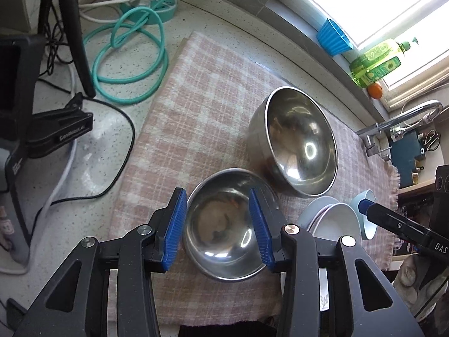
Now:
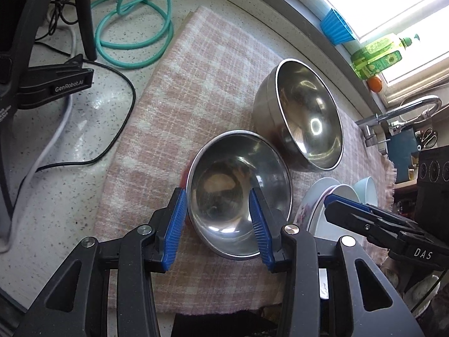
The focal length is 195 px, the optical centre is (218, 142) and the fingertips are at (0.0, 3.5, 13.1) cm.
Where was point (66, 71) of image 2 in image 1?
[68, 119]
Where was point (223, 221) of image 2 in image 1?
[218, 247]
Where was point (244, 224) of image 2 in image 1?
[237, 250]
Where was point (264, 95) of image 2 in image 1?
[256, 126]
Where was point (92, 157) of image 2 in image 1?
[99, 191]
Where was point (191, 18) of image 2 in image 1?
[183, 48]
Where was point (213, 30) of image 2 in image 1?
[207, 57]
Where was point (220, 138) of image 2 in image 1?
[214, 177]
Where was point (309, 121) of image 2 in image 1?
[303, 145]
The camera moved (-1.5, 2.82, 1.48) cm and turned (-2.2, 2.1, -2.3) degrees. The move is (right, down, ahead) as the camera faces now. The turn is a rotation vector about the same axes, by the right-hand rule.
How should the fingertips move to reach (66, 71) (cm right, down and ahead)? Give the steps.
In image 1: (68, 119)
Lens distortion: too large to triangulate
Depth ≈ 12.4 cm
Right of the camera ≈ -13.3 cm
Down from the camera ≈ -6.2 cm
Offset = (right, down, depth) − fingertips = (-13.3, -6.2, 12.4) − (0.0, 3.5, 13.1) = (-13.3, -9.7, -0.7) cm
Would closing now pinch that exact spot? no
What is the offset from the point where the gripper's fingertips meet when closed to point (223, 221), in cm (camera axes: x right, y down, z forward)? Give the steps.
In image 1: (218, 247)
Lens distortion: too large to triangulate
Depth ≈ 17.7 cm
Right of the camera ≈ 0.5 cm
Down from the camera ≈ 7.7 cm
Offset = (right, down, depth) − fingertips = (0.5, 7.7, 17.7) − (0.0, 3.5, 13.1) = (0.5, 4.2, 4.6) cm
Would closing now pinch that exact spot? no
